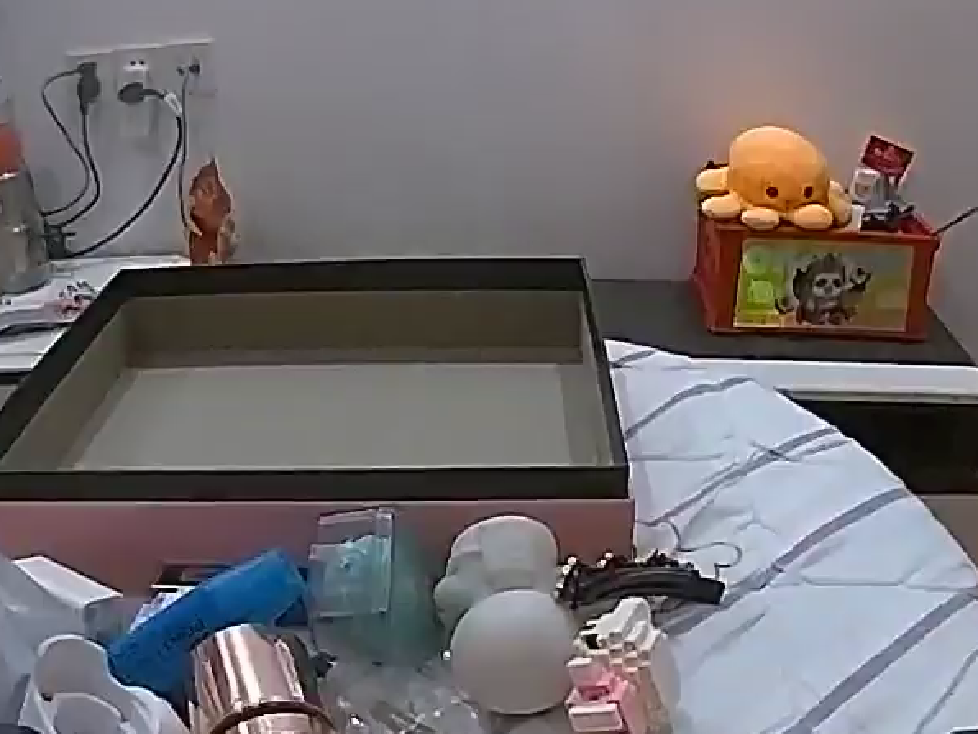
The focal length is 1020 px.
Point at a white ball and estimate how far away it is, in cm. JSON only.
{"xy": [507, 657], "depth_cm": 33.9}
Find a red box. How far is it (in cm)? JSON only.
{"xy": [781, 279], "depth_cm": 134.1}
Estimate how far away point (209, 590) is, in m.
0.336
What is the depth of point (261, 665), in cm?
31.7
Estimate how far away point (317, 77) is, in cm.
143.7
